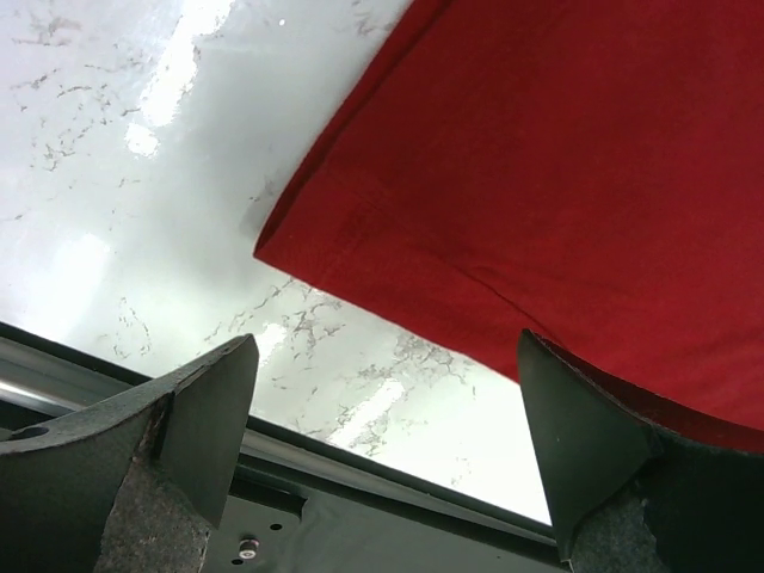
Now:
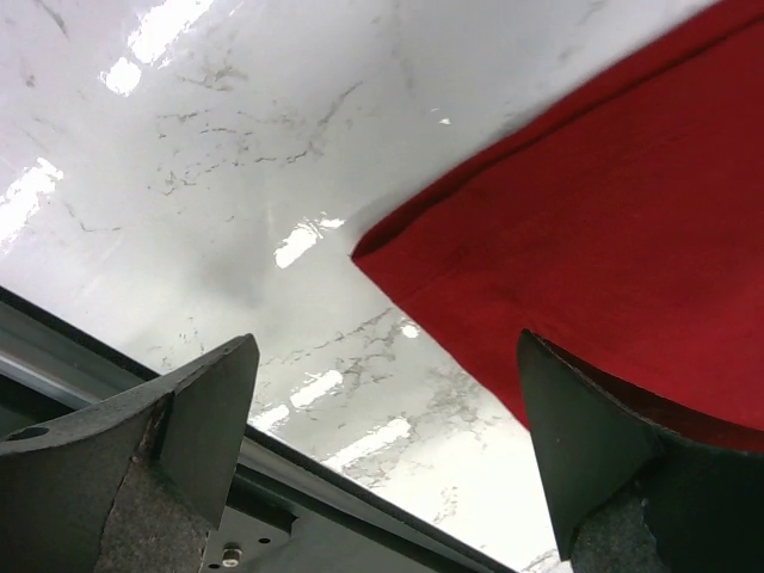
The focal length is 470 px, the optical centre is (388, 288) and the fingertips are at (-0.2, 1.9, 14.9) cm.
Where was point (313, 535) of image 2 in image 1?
[328, 516]
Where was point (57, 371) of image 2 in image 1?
[32, 383]
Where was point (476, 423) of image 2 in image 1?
[455, 364]
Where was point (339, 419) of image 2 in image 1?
[309, 384]
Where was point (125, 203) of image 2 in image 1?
[17, 188]
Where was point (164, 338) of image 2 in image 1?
[106, 324]
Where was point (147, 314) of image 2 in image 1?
[82, 300]
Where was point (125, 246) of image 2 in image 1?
[34, 233]
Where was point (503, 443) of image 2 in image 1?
[489, 385]
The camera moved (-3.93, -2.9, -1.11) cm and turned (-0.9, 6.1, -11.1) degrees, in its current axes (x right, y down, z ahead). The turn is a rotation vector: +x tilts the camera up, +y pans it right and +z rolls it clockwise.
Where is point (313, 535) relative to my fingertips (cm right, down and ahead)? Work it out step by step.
Match in image 1: (328, 516)
Lens distortion: small
Without the rotation = (328, 516) rotated by (0.9, -6.1, 11.1) degrees = (234, 492)
Parallax in x = 234 − 313 = -79 px
Pixels from centre = 234 − 388 = -154 px
Depth = (focal length × move right − pixels from centre × move ahead) ÷ parallax = (470 × (-3.93) − (-154) × (-1.11)) ÷ (-79) = (-1847.1 − 170.94) ÷ (-79) = -2018.04 ÷ (-79) = 25.5 cm
Right of the camera ≈ -4.2 cm
Down from the camera ≈ 13.5 cm
Offset = (right, down, depth) − fingertips = (-4.2, 13.5, 25.5) − (-0.2, 1.9, 14.9) = (-4.0, 11.6, 10.6) cm
Between the fingers? no
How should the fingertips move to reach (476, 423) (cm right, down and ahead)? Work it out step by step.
Match in image 1: (455, 364)
Lens distortion: small
Without the rotation = (455, 364) rotated by (0.9, -6.1, 11.1) degrees = (390, 362)
Parallax in x = 390 − 476 = -86 px
Pixels from centre = 390 − 388 = 2 px
Depth = (focal length × move right − pixels from centre × move ahead) ÷ parallax = (470 × (-3.93) − 2 × (-1.11)) ÷ (-86) = (-1847.1 − (-2.22)) ÷ (-86) = -1844.88 ÷ (-86) = 21.5 cm
Right of the camera = (x − centre x) × depth ÷ focal length = (476 − 388) × 21.5 ÷ 470 = 4.0 cm
Down from the camera = (y − centre y) × depth ÷ focal length = (423 − 288) × 21.5 ÷ 470 = 6.2 cm
Offset = (right, down, depth) − fingertips = (4.0, 6.2, 21.5) − (-0.2, 1.9, 14.9) = (4.2, 4.3, 6.6) cm
Between the fingers? no
